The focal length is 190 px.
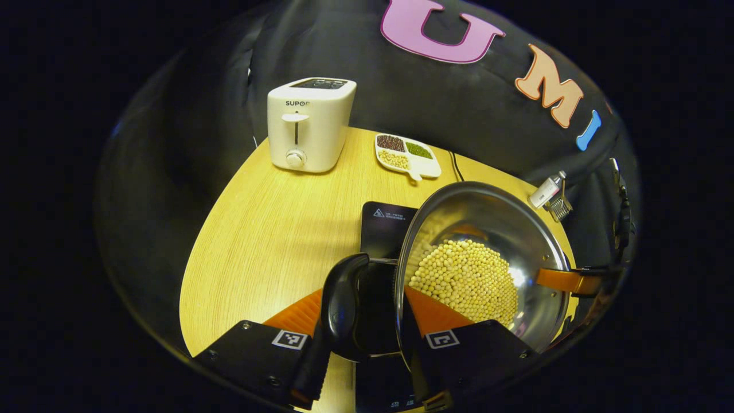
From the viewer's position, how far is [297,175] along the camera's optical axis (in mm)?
307

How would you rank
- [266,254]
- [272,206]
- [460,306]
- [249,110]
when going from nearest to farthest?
1. [460,306]
2. [266,254]
3. [272,206]
4. [249,110]

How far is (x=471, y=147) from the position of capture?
18.17 inches

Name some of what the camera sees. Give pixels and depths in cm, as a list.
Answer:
- cooktop (385, 221): 21.3 cm
- toaster (309, 123): 23.1 cm
- black handle (342, 304): 9.0 cm

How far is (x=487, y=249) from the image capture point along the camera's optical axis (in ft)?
0.698

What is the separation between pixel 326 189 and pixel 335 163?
6.7 cm

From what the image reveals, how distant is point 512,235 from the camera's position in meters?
0.206

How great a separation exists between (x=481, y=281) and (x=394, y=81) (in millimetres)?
467

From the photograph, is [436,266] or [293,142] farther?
[293,142]

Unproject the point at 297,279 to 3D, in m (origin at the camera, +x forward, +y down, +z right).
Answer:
(0.197, 0.095, -0.085)

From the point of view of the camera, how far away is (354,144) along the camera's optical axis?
15.75 inches

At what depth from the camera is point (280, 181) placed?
0.957ft

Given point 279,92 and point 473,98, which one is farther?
point 473,98

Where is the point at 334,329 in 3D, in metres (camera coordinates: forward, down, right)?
(0.078, 0.072, -0.018)

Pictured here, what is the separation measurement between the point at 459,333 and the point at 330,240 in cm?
20.4

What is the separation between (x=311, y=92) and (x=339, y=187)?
183mm

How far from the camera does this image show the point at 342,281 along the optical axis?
0.101 meters

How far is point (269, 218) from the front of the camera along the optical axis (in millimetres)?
242
